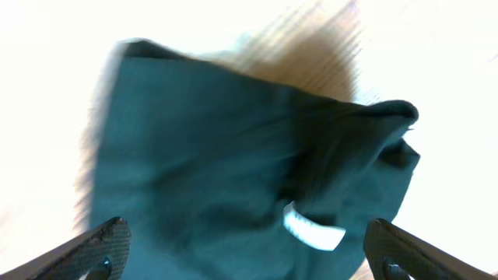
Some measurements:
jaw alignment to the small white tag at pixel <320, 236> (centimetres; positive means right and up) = +4.3, -4.2
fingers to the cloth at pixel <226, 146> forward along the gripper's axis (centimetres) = 7.4
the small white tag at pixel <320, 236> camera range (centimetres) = 14.7
